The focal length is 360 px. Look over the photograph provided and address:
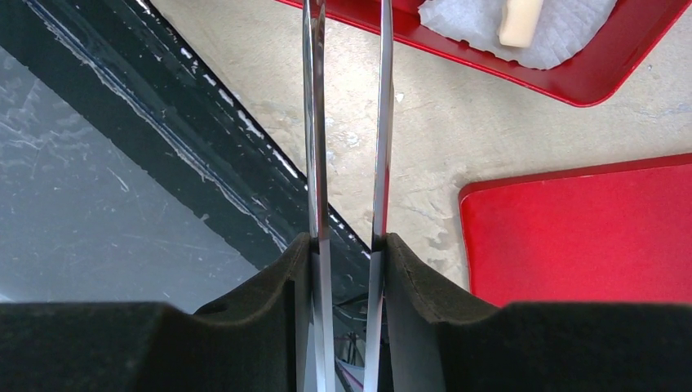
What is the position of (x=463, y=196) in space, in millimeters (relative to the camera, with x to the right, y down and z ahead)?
(82, -4, 262)

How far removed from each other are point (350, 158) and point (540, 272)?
0.195 m

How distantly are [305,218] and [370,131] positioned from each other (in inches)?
3.98

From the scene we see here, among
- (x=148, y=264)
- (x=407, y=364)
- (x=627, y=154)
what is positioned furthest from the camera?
(x=148, y=264)

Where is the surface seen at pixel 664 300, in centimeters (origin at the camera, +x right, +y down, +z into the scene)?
(27.3, 8.6, 30.6)

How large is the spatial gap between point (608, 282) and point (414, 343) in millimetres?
317

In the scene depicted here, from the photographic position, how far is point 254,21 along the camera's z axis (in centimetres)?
21.1

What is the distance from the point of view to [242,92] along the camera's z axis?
242 millimetres

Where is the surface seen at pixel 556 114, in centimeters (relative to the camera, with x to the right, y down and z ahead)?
(12.7, -5.4, 21.9)

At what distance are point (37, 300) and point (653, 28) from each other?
0.666 metres

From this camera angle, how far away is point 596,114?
0.215 metres

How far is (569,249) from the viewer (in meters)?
0.285

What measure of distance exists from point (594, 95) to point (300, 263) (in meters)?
0.142

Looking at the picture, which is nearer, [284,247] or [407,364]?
[407,364]

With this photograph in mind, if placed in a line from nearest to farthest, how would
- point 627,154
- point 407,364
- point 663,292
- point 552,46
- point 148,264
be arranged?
point 407,364 < point 552,46 < point 627,154 < point 663,292 < point 148,264

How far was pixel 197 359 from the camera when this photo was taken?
0.041 m

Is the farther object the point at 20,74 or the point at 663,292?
the point at 663,292

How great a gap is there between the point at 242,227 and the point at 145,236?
11.1cm

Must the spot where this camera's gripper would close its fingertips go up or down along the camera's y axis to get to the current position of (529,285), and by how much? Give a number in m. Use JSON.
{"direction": "down", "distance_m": 0.060}

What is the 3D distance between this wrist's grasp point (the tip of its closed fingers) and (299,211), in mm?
159

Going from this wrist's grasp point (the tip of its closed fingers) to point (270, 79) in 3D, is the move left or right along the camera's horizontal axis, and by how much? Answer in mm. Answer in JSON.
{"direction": "left", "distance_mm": 53}

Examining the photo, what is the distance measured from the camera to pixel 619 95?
20.6 centimetres

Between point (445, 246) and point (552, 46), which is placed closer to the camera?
point (552, 46)

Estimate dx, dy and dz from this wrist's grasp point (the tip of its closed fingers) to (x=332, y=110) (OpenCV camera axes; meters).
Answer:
(-0.012, -0.077, 0.091)

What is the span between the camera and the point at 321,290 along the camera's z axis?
123 millimetres

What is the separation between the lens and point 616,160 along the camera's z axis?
0.233 m

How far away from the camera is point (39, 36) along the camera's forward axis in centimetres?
22.9
